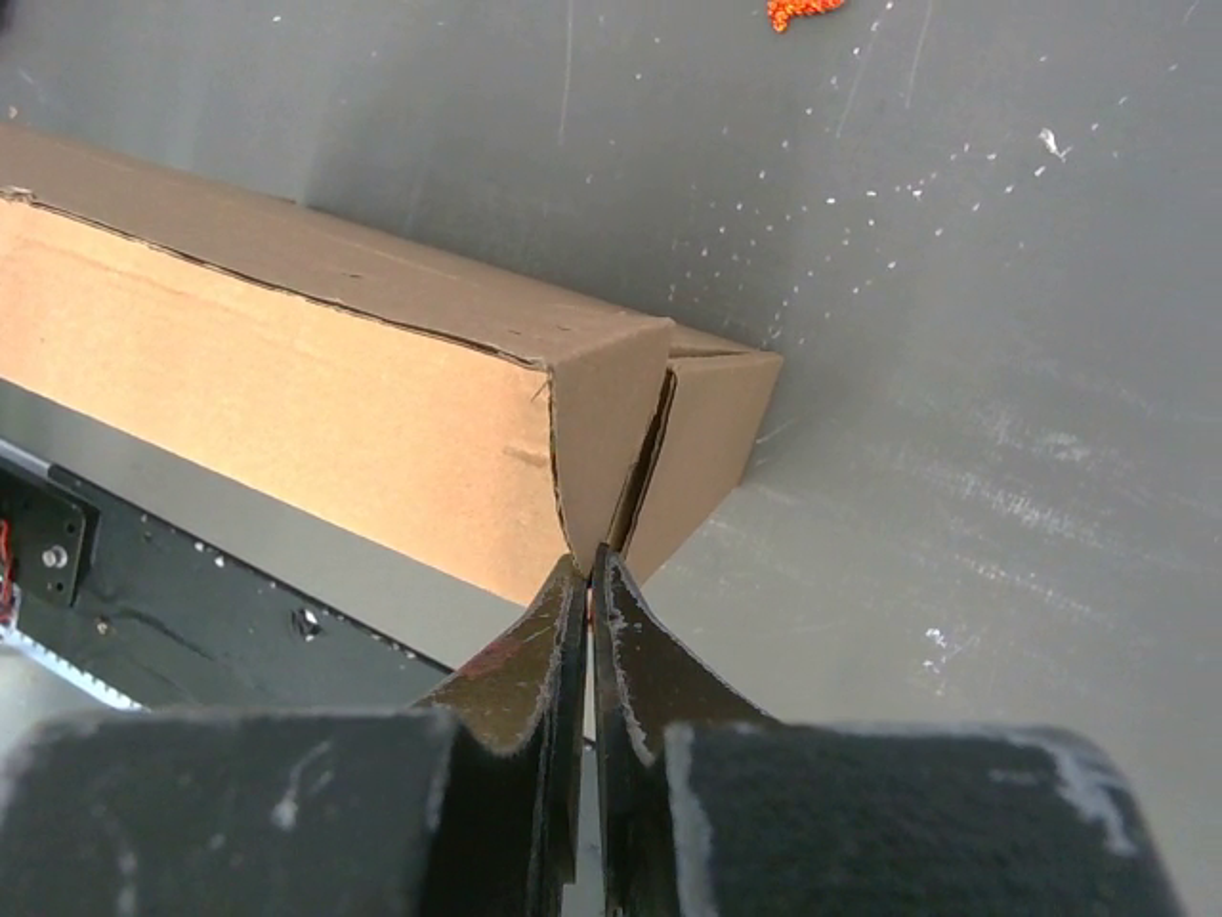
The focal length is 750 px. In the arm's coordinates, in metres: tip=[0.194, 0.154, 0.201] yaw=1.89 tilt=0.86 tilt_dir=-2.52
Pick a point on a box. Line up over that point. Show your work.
Box: at (489, 421)
Where the gripper would land: (674, 521)
Error right in the picture ≈ -0.022 m
Error up in the picture ≈ 0.028 m
Picture right, in the arm's axes = (cos(yaw), sin(yaw)) = (cos(1.89), sin(1.89)) = (-0.314, 0.949)
Picture up, in the arm's axes = (-sin(yaw), cos(yaw)) = (-0.949, -0.314)
Move = error right * picture right + error up * picture up = -0.022 * (-0.314, 0.949) + 0.028 * (-0.949, -0.314) = (-0.020, -0.030) m
New position = tip + move = (0.194, 0.154) + (-0.020, -0.030) = (0.174, 0.124) m
Length of the move = sqrt((-0.020)^2 + (-0.030)^2) = 0.036 m
Lined up before the move (within 0.02 m)? 0.036 >= 0.02, so no
